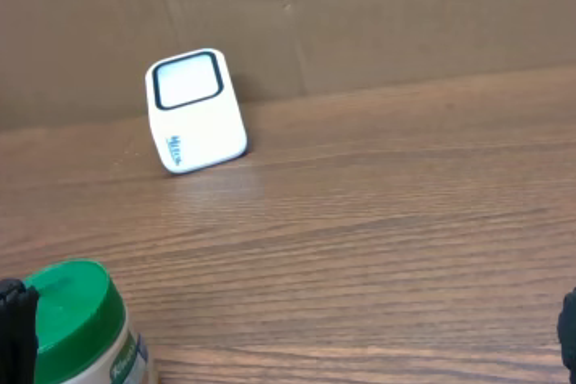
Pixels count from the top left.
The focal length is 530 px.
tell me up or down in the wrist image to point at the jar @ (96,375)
down
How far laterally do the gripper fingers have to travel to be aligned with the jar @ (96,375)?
left: 4.2 in
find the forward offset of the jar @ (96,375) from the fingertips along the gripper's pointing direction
4.2 in
